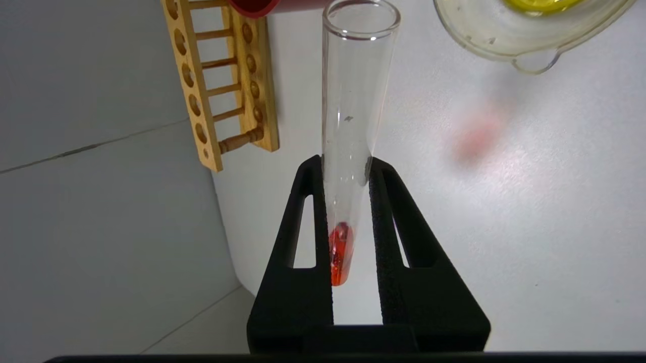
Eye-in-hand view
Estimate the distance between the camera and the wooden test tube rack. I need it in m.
0.355 m from the camera.
